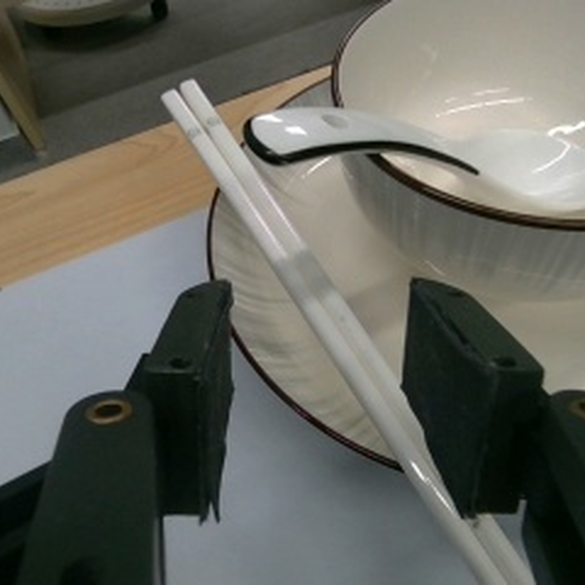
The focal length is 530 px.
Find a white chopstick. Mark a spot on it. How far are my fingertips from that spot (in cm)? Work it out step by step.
Where the fingertips would meet: at (311, 327), depth ≈ 11.4 cm
White chopstick: at (471, 532), depth ≈ 9.2 cm
Ahead = object depth - fingertip depth = 9.2 - 11.4 = -2.2 cm
Right of the fingertips ≈ 2.6 cm
Down from the fingertips ≈ 3.5 cm
Total distance = sqrt(ahead^2 + right^2 + down^2) = sqrt((-2.2)^2 + 2.6^2 + 3.5^2) = 4.9 cm
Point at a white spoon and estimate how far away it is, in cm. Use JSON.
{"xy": [544, 174], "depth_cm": 17.6}
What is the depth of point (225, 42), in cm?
154.5
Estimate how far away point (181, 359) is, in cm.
7.7
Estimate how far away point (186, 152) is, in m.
0.285
